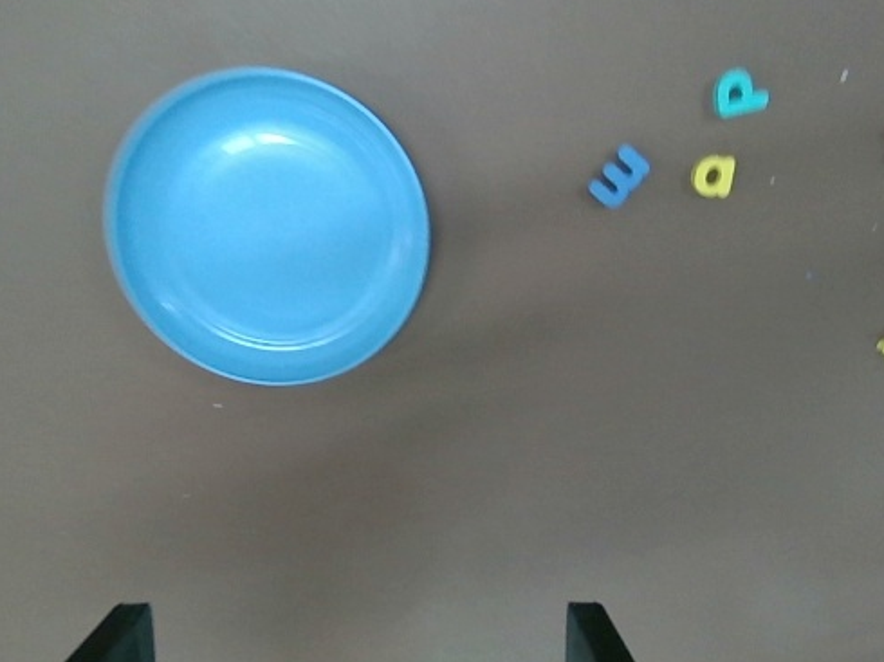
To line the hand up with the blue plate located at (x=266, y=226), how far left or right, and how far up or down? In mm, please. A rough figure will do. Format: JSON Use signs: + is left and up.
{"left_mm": 80, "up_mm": 119}
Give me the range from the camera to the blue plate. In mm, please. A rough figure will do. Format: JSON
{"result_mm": 449}
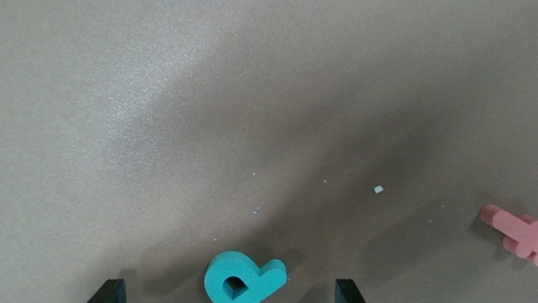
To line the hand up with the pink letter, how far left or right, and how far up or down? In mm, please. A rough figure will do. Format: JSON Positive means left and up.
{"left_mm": -122, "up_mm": 30}
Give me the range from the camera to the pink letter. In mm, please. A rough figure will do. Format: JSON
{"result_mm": 150}
